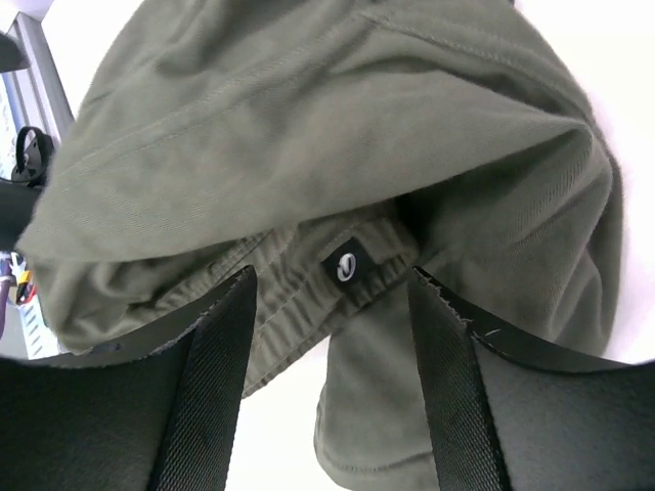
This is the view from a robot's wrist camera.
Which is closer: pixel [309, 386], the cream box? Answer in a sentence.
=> I can't see the cream box here.
Check whether the distance from the camera to pixel [536, 178] is below 20cm. (yes/no)
=> Yes
